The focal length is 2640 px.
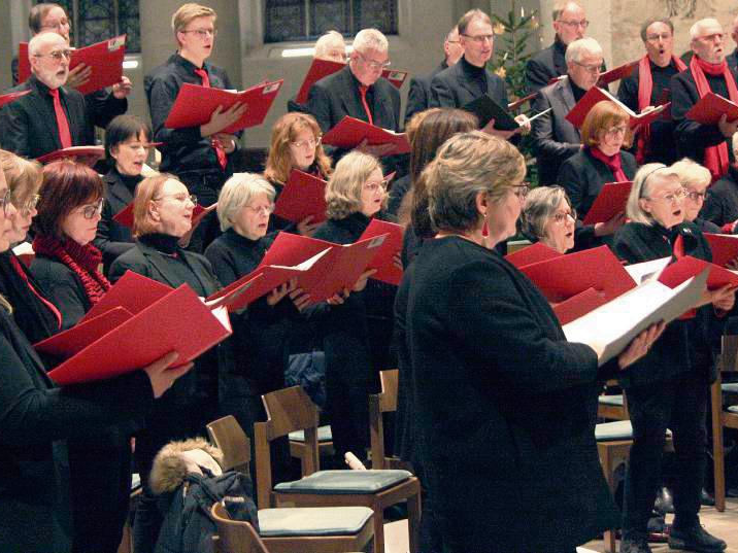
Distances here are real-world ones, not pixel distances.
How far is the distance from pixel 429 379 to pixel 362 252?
4.07m

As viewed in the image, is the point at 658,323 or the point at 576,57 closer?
the point at 658,323

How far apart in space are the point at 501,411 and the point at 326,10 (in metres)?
18.9

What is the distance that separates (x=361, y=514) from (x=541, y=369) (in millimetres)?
3353

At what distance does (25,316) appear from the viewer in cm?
587

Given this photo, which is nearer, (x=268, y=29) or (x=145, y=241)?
(x=145, y=241)

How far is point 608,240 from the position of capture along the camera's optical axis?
1308 centimetres

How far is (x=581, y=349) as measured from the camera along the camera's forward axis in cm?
572

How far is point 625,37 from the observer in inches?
766

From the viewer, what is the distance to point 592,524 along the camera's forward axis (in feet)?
19.1

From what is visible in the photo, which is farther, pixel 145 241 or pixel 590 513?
pixel 145 241

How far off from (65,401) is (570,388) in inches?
53.0

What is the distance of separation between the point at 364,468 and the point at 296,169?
1804 mm

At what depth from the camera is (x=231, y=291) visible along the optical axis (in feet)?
26.5

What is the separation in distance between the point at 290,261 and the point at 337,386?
5.68 ft

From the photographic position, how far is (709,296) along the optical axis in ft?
25.3

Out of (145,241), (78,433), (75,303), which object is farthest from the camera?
(145,241)

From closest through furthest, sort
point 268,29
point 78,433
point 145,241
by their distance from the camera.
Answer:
point 78,433 < point 145,241 < point 268,29

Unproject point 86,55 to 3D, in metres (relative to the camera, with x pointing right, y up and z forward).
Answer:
(-1.42, 1.11, 13.28)

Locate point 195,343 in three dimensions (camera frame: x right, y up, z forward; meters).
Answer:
(-0.34, -0.13, 5.15)

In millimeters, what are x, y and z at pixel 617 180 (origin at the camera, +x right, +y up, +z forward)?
(1251, 482, 13281)

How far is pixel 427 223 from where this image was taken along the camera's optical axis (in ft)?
21.4

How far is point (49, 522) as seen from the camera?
4.99m
